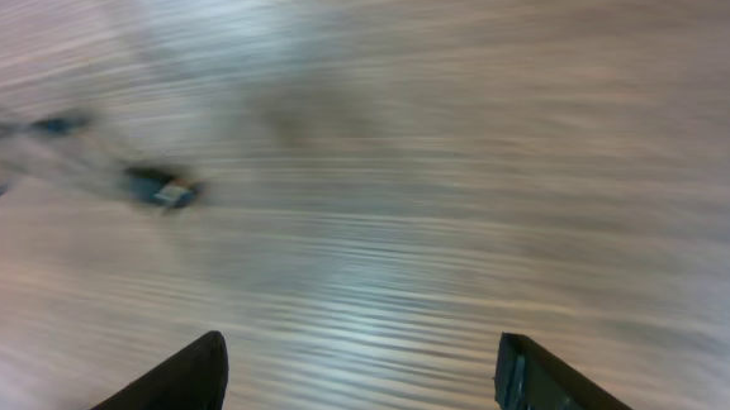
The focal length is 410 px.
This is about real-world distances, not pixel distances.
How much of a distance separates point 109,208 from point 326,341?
0.155m

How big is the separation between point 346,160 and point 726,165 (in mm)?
128

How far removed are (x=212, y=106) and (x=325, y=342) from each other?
12.8cm

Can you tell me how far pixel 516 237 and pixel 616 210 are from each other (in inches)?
1.35

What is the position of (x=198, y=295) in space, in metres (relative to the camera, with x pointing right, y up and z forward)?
(-0.096, -0.052, 0.238)

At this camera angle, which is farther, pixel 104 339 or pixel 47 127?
pixel 104 339

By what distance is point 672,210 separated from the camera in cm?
13.1

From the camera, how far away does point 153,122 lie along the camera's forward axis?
0.212 meters

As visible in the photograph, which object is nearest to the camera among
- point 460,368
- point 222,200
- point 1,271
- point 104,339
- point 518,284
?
point 518,284

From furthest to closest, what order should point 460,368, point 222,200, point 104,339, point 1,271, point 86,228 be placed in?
1. point 1,271
2. point 104,339
3. point 86,228
4. point 222,200
5. point 460,368

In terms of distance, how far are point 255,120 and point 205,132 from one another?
0.101 feet

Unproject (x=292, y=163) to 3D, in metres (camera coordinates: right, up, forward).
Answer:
(-0.033, 0.019, 0.185)

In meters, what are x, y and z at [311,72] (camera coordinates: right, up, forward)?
(-0.022, 0.054, 0.169)

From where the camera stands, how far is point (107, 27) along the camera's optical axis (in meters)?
0.206

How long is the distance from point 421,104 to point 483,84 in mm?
24

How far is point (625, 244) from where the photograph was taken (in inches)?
5.52

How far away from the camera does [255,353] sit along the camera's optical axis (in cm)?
23.3

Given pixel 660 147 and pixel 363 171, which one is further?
pixel 363 171

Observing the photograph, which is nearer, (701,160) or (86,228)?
(701,160)

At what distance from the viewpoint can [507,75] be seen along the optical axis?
140 mm

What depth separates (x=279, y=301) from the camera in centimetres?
21.4

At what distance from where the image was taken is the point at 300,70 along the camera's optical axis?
0.170m

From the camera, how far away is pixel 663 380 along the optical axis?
14.8cm
